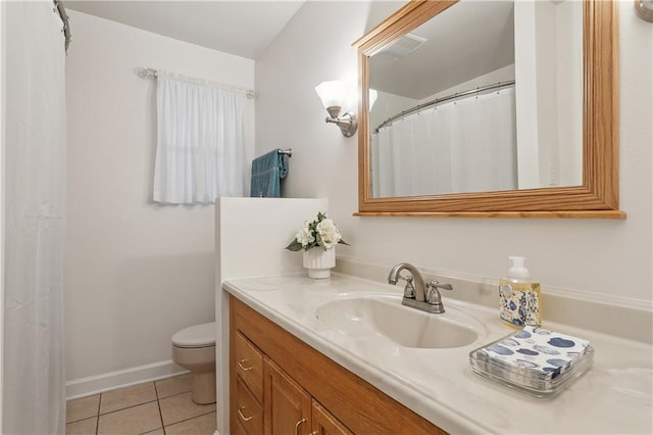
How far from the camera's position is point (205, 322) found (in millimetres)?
2424

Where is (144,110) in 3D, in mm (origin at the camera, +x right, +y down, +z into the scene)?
(-1271, -744, 2264)

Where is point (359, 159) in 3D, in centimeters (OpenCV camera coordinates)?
(15, -27, 150)

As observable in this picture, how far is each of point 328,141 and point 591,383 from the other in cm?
148

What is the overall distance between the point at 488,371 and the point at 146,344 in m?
2.36

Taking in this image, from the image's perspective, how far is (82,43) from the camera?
2.08 m

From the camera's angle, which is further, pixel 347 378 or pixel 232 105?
pixel 232 105

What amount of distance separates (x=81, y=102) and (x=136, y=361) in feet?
5.72

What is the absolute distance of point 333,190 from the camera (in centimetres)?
173

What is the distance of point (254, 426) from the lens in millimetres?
1155

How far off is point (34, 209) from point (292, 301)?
3.04ft

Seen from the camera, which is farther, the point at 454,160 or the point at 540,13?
the point at 454,160

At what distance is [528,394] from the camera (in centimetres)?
50

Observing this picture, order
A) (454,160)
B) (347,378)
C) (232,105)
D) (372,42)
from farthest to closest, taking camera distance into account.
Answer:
(232,105)
(372,42)
(454,160)
(347,378)

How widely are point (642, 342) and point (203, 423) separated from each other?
6.32ft

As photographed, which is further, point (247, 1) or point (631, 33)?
point (247, 1)

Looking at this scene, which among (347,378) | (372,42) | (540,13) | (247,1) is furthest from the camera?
(247,1)

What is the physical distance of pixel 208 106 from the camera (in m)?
2.43

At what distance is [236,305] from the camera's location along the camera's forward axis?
1358 mm

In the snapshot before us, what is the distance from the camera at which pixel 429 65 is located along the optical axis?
3.97ft

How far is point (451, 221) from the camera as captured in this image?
111 cm

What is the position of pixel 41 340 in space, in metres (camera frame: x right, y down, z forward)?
(-1.02, 0.44, 1.16)

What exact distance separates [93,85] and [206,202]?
40.1 inches
